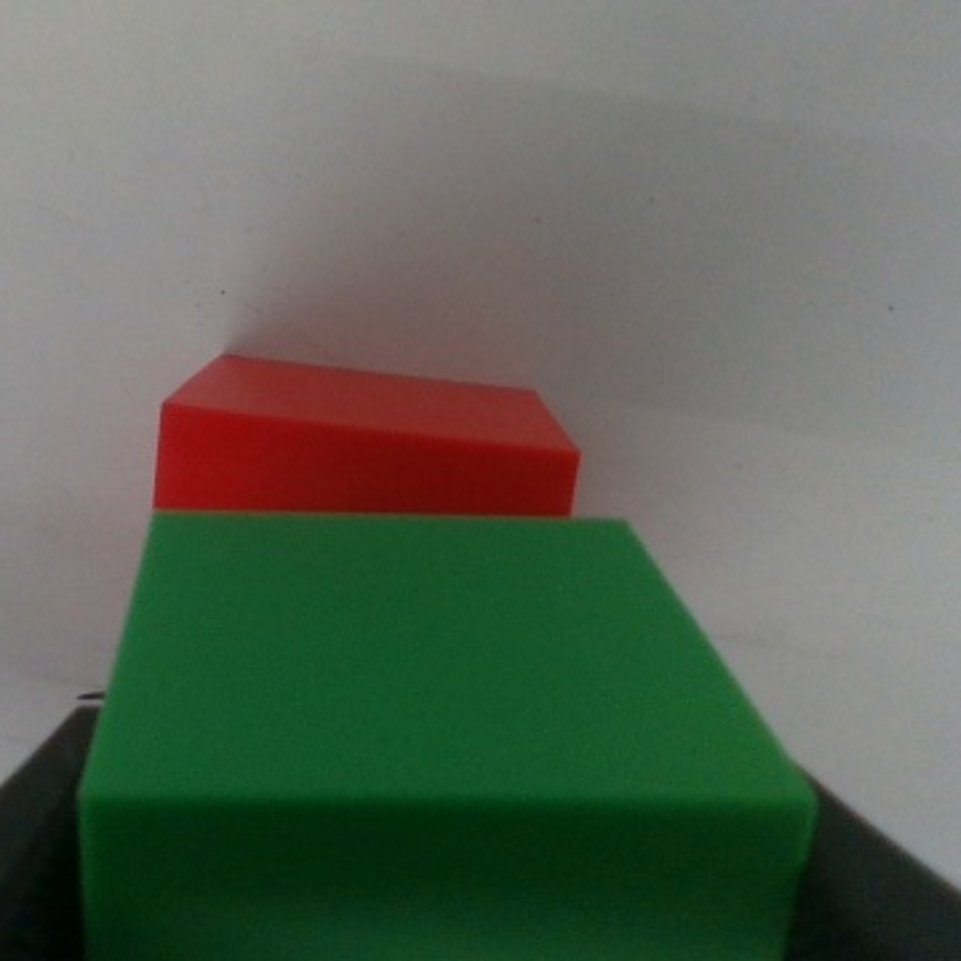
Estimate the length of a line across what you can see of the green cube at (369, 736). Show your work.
True size ~ 5.4 cm
Edges: (97, 736), (770, 736)
Size in the image = 770 - 97 = 673 px
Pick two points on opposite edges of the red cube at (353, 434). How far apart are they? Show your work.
True size ~ 5.4 cm
Edges: (159, 431), (570, 438)
Size in the image = sqrt((570 - 159)**2 + (438 - 431)**2) = 411 px
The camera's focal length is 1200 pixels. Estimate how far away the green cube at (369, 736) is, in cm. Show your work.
Depth = focal length * true size / size in the image = 1200 * 5.4 / 673 = 9.6 cm
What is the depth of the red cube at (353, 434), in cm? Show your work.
Depth = focal length * true size / size in the image = 1200 * 5.4 / 411 = 15.8 cm
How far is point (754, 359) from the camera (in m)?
0.182
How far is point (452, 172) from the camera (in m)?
0.178
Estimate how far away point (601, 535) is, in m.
0.131
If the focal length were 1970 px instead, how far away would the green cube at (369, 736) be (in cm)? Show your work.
Depth = focal length * true size / size in the image = 1970 * 5.4 / 673 = 15.8 cm
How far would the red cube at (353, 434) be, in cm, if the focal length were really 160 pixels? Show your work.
Depth = focal length * true size / size in the image = 160 * 5.4 / 411 = 2.1 cm
